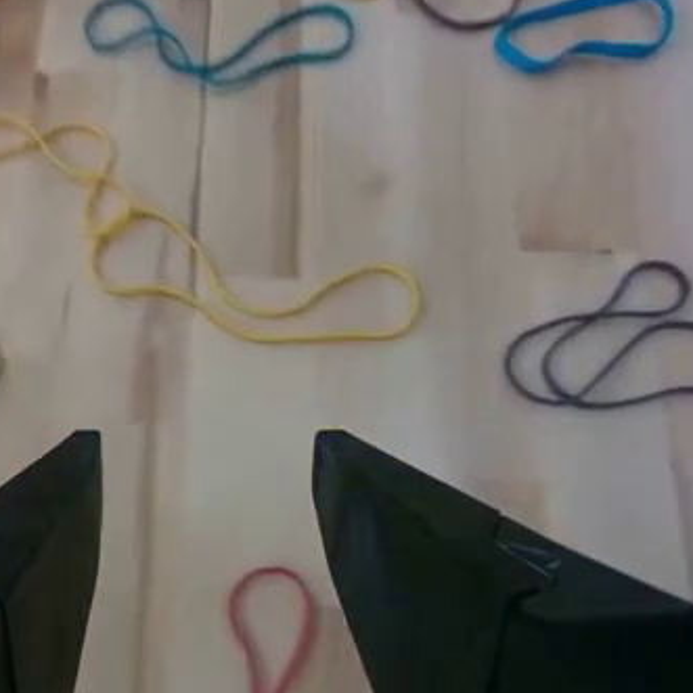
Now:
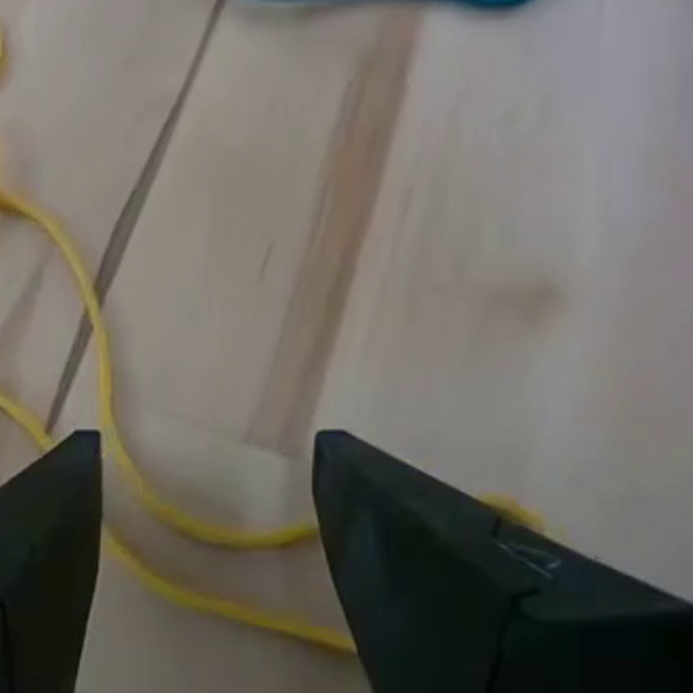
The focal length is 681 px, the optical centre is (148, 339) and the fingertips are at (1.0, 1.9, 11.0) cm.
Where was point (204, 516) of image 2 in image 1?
[267, 308]
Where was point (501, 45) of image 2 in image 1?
[339, 74]
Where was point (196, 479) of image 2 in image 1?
[259, 295]
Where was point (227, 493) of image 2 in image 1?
[273, 297]
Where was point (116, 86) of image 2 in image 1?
[169, 145]
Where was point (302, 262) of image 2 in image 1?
[276, 197]
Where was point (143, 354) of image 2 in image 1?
[221, 253]
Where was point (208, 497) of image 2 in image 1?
[266, 300]
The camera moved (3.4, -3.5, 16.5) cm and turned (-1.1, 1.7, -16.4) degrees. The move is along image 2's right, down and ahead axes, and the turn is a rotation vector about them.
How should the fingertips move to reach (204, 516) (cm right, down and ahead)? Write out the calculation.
In image 1: (267, 308)
Lens distortion: small
Corrected for the turn = (267, 308) rotated by (1.1, -1.7, 16.4) degrees = (252, 327)
Disparity in y = 327 - 516 = -189 px
Pixels from centre = 327 - 339 = -12 px
Depth = (focal length · move down - pixels from centre · move ahead) / disparity = (681 · (-3.5) - (-12) · 16.5) / (-189) = (-2383.5 - (-198)) / (-189) = -2185.5 / (-189) = 11.6 cm
Right of the camera = (x - centre x) · depth / focal length = (204 - 148) · 11.6 / 681 = 1.0 cm
Down from the camera = (y - centre y) · depth / focal length = (516 - 339) · 11.6 / 681 = 3.0 cm
Offset = (right, down, depth) - fingertips = (1.0, 3.0, 11.6) - (1.0, 1.9, 11.0) = (0.0, 1.1, 0.6) cm
Between the fingers? maybe
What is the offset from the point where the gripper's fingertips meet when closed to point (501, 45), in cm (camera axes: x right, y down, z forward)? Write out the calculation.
In image 1: (339, 74)
Lens distortion: small
Corrected for the turn = (339, 74) rotated by (1.1, -1.7, 16.4) degrees = (387, 123)
Disparity in x = 387 - 501 = -114 px
Pixels from centre = 387 - 148 = 239 px
Depth = (focal length · move right - pixels from centre · move ahead) / disparity = (681 · 3.4 - 239 · 16.5) / (-114) = (2315.4 - 3943.5) / (-114) = -1628.1 / (-114) = 14.3 cm
Right of the camera ≈ 7.6 cm
Down from the camera ≈ -6.2 cm
Offset = (right, down, depth) - fingertips = (7.6, -6.2, 14.3) - (1.0, 1.9, 11.0) = (6.6, -8.1, 3.3) cm
Between the fingers? no
